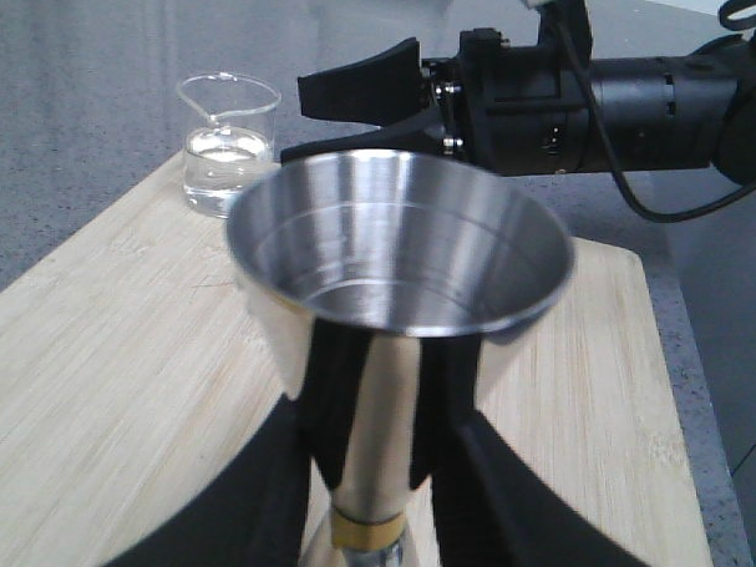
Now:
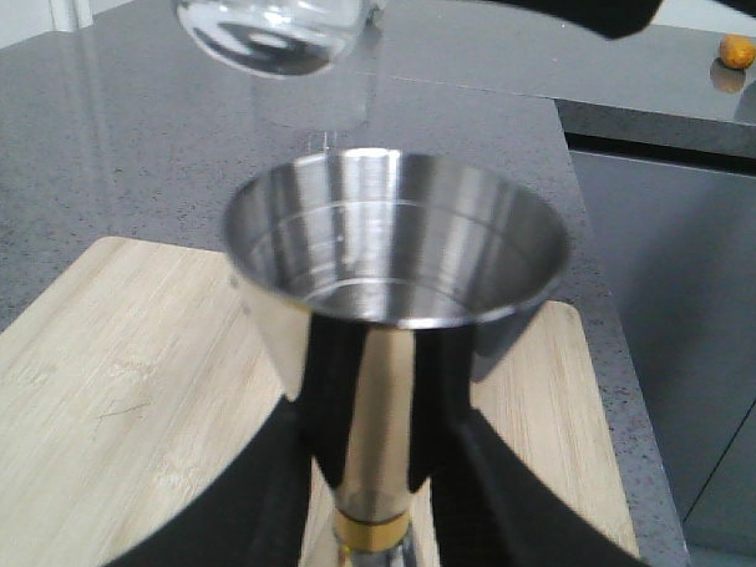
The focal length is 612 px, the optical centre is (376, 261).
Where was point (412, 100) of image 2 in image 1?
hidden
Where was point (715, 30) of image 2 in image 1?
out of view
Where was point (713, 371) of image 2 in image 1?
[746, 371]
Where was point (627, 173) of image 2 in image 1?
hidden
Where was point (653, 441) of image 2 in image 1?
[703, 381]
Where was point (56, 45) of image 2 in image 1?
out of view
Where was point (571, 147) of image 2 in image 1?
hidden
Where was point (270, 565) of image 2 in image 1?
on the gripper
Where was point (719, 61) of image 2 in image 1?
out of view
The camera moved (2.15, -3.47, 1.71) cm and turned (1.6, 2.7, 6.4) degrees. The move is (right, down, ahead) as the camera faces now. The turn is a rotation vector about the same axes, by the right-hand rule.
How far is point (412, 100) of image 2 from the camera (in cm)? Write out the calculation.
Match in image 1: hidden, so can't triangulate
Estimated depth ≈ 68.6 cm
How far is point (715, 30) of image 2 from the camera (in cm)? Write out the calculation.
Match in image 1: out of view, so can't triangulate
Estimated depth ≈ 117.1 cm
